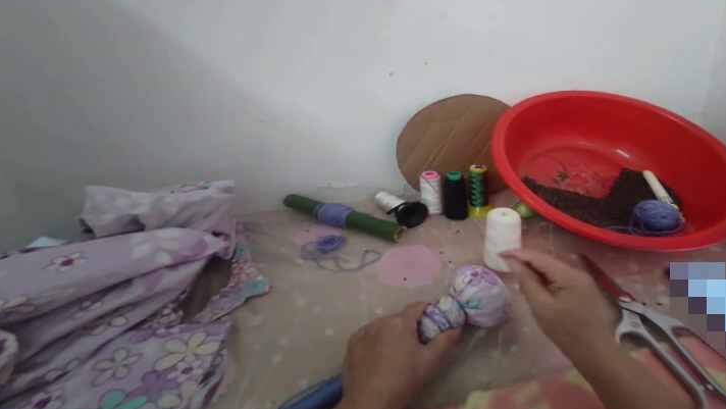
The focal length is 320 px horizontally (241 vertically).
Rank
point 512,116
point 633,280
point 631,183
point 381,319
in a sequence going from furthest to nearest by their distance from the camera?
point 631,183
point 512,116
point 633,280
point 381,319

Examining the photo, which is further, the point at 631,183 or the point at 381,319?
the point at 631,183

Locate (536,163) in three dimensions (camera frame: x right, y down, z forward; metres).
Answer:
(0.347, -0.102, 0.586)

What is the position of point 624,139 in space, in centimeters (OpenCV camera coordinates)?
(48.8, -14.8, 50.0)

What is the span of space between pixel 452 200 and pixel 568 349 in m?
0.353

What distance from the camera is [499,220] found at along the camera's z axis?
1.319ft

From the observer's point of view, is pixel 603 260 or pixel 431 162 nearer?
pixel 603 260

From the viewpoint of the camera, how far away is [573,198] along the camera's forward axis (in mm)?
533

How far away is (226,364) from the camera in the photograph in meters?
0.436

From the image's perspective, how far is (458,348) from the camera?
386 millimetres

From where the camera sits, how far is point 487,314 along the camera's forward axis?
1.197 feet

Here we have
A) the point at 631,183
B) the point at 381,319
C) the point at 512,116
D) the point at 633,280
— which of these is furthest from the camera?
the point at 631,183

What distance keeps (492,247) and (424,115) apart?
0.317 meters

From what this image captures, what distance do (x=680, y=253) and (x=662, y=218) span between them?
0.069 metres

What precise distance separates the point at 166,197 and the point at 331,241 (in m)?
0.250

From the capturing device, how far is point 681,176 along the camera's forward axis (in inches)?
18.51

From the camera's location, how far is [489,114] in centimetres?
56.1

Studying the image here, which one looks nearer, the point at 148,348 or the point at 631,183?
the point at 148,348

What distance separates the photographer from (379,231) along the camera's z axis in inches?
23.54

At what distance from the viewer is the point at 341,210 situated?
623 millimetres

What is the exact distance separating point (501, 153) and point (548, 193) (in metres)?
0.174

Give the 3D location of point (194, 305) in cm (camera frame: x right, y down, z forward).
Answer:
(-21.2, 16.5, 53.1)

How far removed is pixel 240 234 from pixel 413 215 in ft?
1.043
